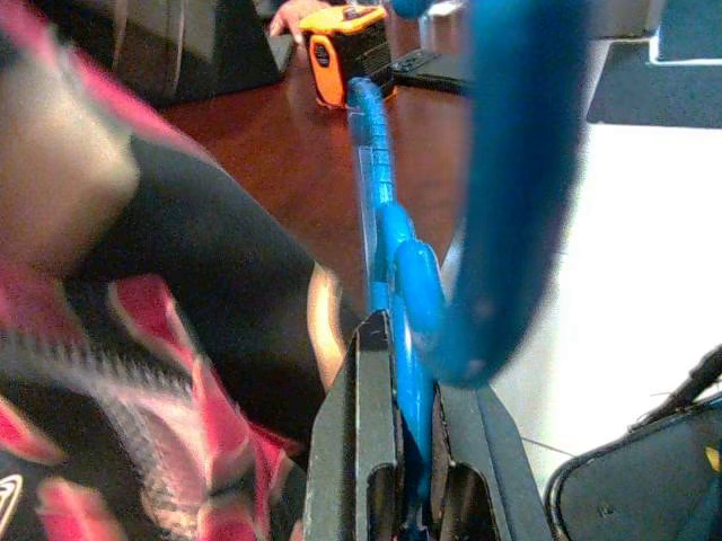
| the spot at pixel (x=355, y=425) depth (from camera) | 7.0 cm |
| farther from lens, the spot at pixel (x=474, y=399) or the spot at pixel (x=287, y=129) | the spot at pixel (x=287, y=129) |
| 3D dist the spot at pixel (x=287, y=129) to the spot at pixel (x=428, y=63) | 17.8 cm |
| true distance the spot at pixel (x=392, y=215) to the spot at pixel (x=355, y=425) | 5.7 cm |
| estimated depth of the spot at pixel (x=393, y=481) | 6.4 cm |
